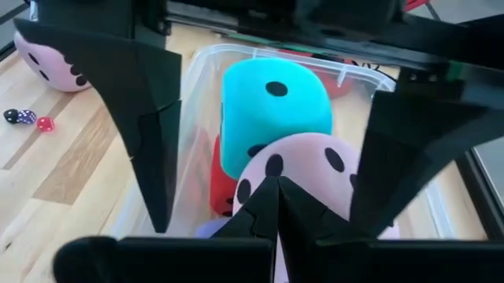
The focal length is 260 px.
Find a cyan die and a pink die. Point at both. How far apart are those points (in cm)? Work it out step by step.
Cyan die: at (276, 99), depth ≈ 18.1 cm
Pink die: at (60, 74), depth ≈ 34.2 cm
Gap in the image plane ≈ 28.2 cm
Depth gap = 34.2 - 18.1 = 16.1 cm
Total distance = sqrt(gap in the image plane^2 + depth gap^2) = sqrt(28.2^2 + 16.1^2) = 32.5 cm
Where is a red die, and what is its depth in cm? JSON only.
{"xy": [44, 122], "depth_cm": 32.7}
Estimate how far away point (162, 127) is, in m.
0.09
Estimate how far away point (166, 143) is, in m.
0.09
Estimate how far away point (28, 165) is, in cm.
30.2
